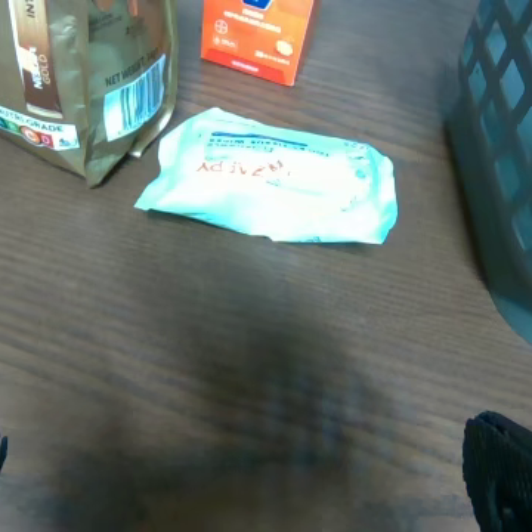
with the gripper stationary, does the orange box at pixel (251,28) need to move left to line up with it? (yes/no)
Yes.
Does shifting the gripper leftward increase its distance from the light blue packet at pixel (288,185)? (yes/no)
Yes.
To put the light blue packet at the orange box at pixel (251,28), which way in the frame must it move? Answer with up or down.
Up.
